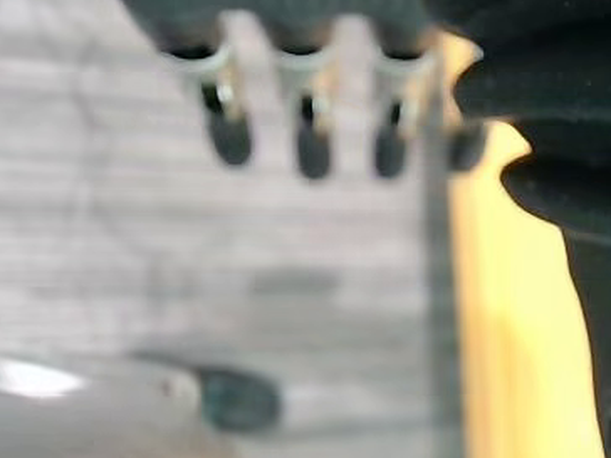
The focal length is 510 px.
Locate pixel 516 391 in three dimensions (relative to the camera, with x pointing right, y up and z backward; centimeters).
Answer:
(18.0, -13.9, -41.5)

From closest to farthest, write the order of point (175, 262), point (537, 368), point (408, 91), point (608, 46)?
point (608, 46)
point (408, 91)
point (537, 368)
point (175, 262)

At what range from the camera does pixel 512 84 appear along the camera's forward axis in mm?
64

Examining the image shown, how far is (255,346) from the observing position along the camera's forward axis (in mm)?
557

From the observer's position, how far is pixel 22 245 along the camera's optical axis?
52.9 cm

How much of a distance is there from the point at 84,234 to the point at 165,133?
5.83 inches

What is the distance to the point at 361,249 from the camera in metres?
0.63

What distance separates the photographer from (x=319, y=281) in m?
0.60

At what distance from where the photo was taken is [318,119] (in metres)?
0.17

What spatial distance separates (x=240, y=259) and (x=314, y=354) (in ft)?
0.46

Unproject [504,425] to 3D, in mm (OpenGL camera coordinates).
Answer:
(170, -168, -414)

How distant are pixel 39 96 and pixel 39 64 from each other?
0.04 m

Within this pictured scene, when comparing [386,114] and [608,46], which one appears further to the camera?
[386,114]

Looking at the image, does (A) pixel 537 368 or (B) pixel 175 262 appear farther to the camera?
(B) pixel 175 262

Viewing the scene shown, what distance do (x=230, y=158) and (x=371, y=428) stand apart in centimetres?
47.0

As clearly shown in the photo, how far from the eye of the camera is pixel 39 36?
0.60 m

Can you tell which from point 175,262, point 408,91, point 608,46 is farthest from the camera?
point 175,262

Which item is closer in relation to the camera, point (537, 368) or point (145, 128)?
point (537, 368)

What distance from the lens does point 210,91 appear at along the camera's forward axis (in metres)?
0.15

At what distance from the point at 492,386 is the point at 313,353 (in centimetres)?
21.1

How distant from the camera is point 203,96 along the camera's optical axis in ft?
0.50

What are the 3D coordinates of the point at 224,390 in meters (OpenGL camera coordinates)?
(-0.087, -0.174, -0.535)

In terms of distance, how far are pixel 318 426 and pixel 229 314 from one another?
0.16 metres
